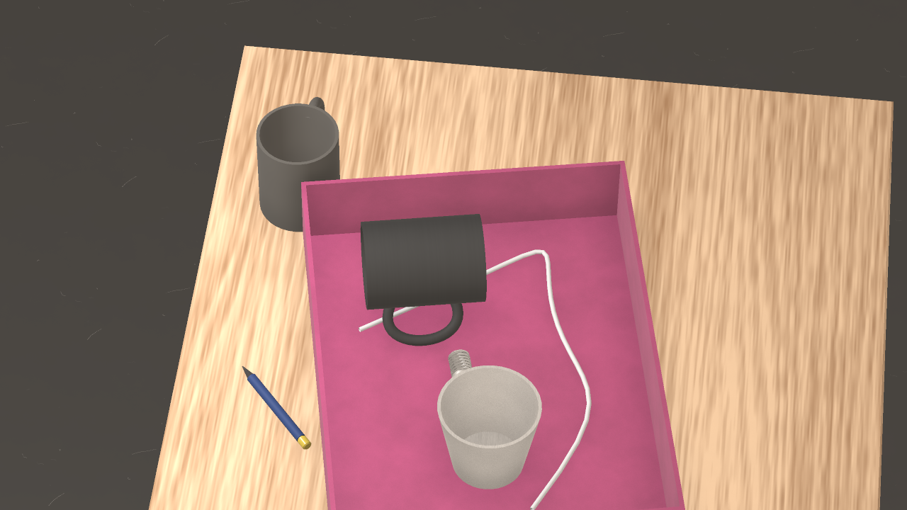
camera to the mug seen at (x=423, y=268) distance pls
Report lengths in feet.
It's about 9.9 ft away.
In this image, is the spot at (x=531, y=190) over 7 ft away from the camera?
Yes
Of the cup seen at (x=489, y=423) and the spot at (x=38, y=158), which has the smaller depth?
The cup seen at (x=489, y=423) is nearer.
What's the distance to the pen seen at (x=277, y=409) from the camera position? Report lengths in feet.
9.9 ft.
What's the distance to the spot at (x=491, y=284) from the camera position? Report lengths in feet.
About 10.2 ft from the camera.
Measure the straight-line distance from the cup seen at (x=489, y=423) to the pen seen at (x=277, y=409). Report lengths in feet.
Just about 0.6 ft.
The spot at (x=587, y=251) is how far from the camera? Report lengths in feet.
It's roughly 10.3 ft from the lens.
